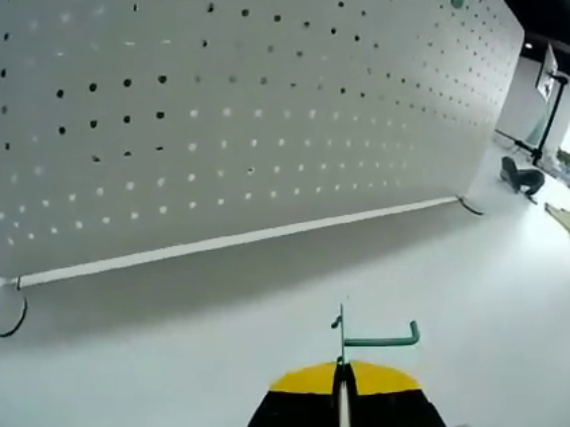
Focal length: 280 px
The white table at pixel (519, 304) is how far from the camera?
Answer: Approx. 24.0cm
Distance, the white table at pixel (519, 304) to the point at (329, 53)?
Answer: Approx. 34.7cm
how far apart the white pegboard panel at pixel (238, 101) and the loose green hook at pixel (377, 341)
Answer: Approx. 21.5cm
